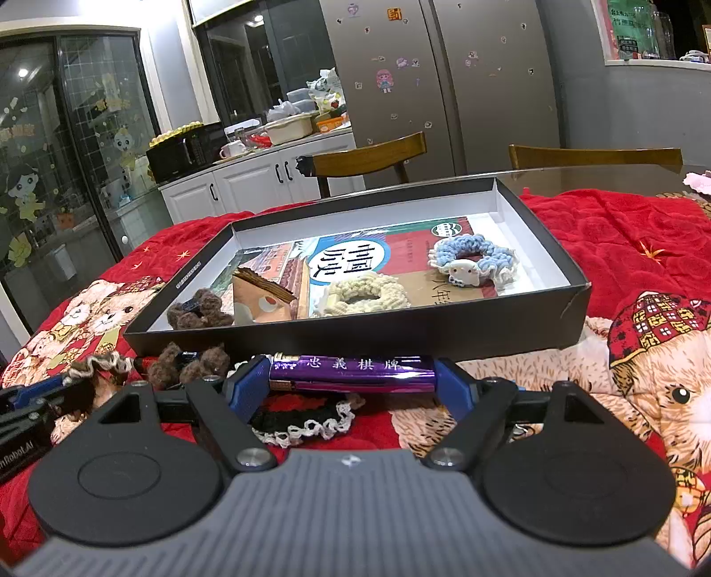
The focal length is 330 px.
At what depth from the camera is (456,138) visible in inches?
49.74

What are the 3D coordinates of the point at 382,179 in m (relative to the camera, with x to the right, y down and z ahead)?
(0.132, -0.442, 1.391)

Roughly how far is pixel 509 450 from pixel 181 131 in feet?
7.338

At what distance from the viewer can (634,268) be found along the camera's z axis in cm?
19.0

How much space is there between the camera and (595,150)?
0.564 metres

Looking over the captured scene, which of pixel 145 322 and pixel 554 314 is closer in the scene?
pixel 554 314

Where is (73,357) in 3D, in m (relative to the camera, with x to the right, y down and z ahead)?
(-0.334, 0.090, 0.284)

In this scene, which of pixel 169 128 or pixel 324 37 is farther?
pixel 169 128

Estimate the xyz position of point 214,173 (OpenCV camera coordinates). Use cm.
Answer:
(-83.7, -66.1, 182.1)

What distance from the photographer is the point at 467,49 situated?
1050 mm

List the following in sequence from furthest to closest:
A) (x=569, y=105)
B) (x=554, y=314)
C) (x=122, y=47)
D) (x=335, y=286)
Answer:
(x=122, y=47), (x=569, y=105), (x=335, y=286), (x=554, y=314)

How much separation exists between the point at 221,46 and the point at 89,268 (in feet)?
5.801

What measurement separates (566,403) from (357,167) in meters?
1.129

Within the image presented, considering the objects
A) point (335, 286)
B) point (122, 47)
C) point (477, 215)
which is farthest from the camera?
point (122, 47)

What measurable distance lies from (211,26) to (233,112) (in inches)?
29.57

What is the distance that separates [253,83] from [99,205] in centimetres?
133.3

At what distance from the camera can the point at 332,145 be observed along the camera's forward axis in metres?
1.686

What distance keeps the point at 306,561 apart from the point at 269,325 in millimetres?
155

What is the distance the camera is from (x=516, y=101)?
1131mm

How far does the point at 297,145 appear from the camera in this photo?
5.600 ft

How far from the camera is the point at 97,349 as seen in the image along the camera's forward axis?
28.6 centimetres

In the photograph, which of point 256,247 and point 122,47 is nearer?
point 256,247

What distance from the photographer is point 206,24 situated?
5.583 feet
